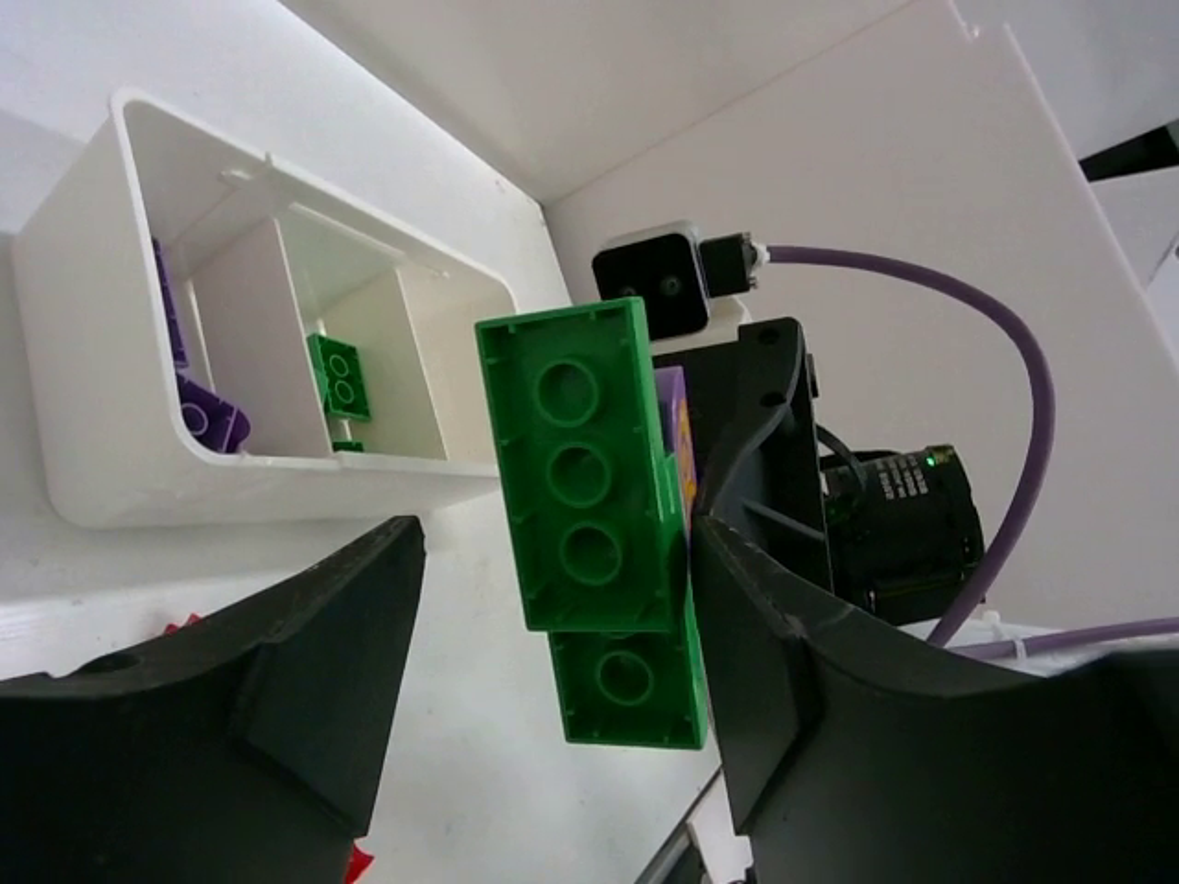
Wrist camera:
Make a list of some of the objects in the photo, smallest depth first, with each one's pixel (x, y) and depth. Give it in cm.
- purple toy brick: [671, 395], 15.9 cm
- small black camera: [662, 266], 28.1 cm
- purple toy brick: [210, 420], 29.5 cm
- white divided box: [264, 255], 33.0 cm

